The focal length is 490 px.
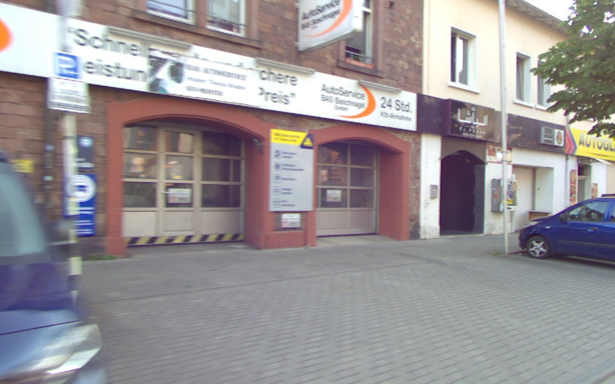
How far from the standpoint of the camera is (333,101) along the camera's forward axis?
11.6 m

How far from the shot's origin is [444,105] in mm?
14287

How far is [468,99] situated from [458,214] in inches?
158

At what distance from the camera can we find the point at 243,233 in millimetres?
11538

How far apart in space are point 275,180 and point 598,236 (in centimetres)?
712

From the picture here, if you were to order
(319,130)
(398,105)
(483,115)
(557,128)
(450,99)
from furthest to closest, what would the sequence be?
1. (557,128)
2. (483,115)
3. (450,99)
4. (398,105)
5. (319,130)

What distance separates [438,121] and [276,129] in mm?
5579

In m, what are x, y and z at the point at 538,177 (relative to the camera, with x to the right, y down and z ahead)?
(9.08, -0.55, 19.42)

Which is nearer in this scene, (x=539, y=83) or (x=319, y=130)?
(x=319, y=130)

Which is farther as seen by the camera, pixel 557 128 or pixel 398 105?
pixel 557 128

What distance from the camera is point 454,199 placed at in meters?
16.9

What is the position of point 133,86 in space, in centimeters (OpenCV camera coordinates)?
(-312, -181, 875)

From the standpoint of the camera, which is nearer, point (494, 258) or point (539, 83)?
point (494, 258)

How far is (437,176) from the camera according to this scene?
1437cm

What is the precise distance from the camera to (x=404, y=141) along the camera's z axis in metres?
13.5

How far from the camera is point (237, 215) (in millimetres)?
11476

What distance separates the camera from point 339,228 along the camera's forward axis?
1340 centimetres

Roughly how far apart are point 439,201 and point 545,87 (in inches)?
250

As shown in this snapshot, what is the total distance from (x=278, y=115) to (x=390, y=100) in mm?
3487

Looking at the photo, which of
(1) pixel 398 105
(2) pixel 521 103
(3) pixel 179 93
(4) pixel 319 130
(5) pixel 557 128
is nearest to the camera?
(3) pixel 179 93

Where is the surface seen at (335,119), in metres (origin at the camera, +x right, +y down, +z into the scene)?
(0.68, -1.71, 11.95)

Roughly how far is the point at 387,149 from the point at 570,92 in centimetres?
477

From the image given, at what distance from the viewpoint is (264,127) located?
1068 cm
